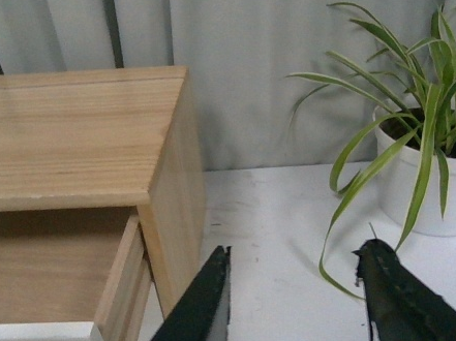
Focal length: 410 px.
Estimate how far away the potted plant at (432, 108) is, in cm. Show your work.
Physical size ≈ 28.1 cm
Endpoints: (431, 16), (435, 233)
Size in pixels = sqrt((435 - 431)^2 + (233 - 16)^2) = 217 px
Depth = focal length * physical size / size in pixels = 410 * 28.1 / 217 = 53.1 cm
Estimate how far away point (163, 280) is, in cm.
32.8
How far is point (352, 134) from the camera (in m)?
0.632
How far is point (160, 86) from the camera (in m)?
0.450
